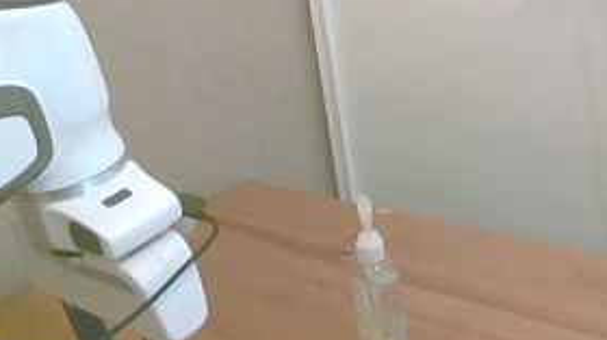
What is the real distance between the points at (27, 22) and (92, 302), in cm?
22.9
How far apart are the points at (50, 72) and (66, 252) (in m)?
0.141
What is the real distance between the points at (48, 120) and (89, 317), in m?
0.218
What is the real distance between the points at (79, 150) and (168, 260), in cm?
9.9
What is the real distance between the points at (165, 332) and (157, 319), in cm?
1.2
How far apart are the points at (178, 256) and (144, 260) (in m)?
0.026
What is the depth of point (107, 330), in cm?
72.0
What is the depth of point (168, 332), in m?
0.599
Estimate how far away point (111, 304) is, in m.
0.640
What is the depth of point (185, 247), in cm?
61.0
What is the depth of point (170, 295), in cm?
59.6
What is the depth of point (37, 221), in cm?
60.8
